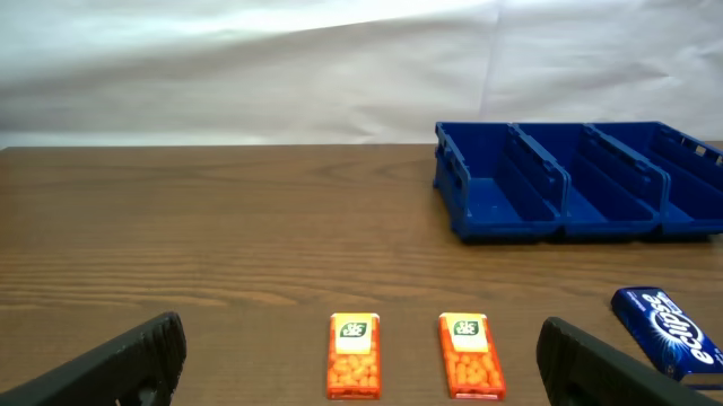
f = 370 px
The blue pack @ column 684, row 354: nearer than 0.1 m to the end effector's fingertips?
no
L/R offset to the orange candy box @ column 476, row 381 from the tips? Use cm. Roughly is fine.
right by 8 cm
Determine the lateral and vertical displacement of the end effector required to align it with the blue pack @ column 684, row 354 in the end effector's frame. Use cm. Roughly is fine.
right by 22 cm and down by 13 cm
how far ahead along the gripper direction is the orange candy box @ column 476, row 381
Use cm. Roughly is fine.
10 cm
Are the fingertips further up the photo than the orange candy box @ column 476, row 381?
yes
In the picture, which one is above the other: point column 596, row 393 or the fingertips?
the fingertips
